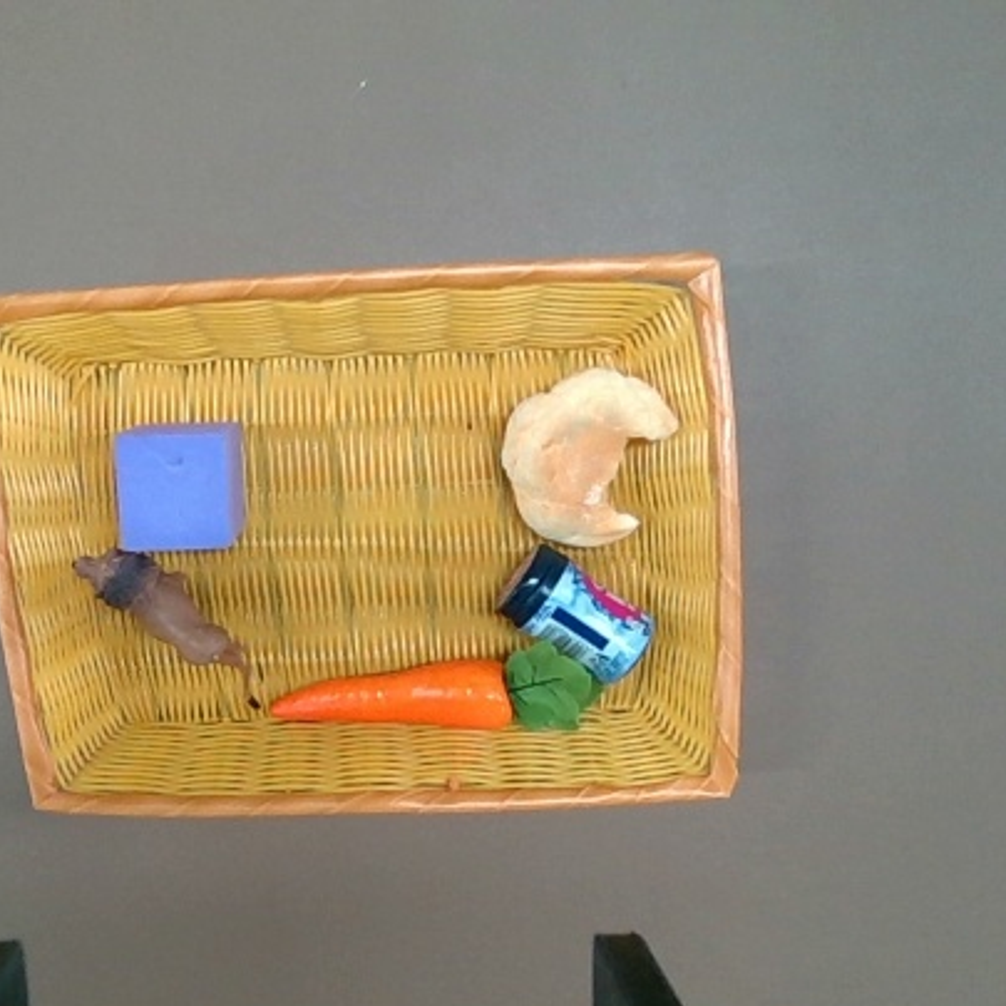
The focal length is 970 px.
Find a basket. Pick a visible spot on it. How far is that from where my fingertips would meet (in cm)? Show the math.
Where the fingertips would meet: pixel (315, 950), depth ≈ 16.4 cm
Basket: pixel (368, 386), depth ≈ 54.4 cm
Ahead = object depth − fingertip depth = 54.4 − 16.4 = 38.0 cm
Right of the fingertips ≈ 0.5 cm
Down from the fingertips ≈ -18.1 cm
Distance = √(ahead² + right² + down²) = √(38.0² + 0.5² + (-18.1)²) = 42.1 cm
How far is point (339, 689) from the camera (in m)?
0.560
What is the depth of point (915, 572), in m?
0.548
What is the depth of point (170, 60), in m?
0.530
